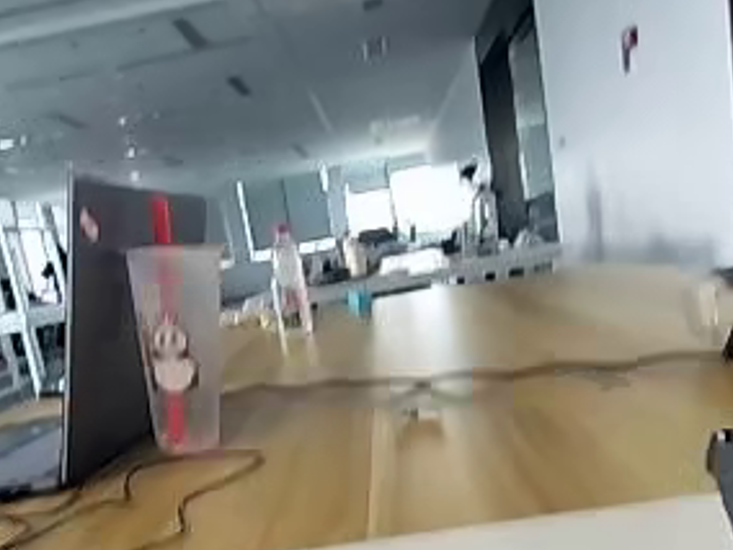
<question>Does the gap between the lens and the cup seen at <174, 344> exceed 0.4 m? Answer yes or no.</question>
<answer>yes</answer>
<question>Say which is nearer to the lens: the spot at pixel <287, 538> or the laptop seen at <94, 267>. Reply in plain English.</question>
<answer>The spot at pixel <287, 538> is closer to the camera.</answer>
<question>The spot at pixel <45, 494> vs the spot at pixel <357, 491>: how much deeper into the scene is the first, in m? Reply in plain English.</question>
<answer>Estimated 0.095 m.</answer>
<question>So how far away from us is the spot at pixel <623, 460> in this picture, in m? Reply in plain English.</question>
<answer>About 0.455 m.</answer>
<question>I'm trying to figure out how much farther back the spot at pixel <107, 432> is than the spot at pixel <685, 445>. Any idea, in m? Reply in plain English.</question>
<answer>Estimated 0.136 m.</answer>
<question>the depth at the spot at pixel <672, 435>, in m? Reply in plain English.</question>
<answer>Around 0.490 m.</answer>
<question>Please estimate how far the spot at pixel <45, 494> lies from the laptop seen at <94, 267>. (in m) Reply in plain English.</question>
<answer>It comes to 0.177 m.</answer>
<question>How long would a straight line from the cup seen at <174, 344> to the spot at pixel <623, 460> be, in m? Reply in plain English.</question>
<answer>0.349 m or so.</answer>
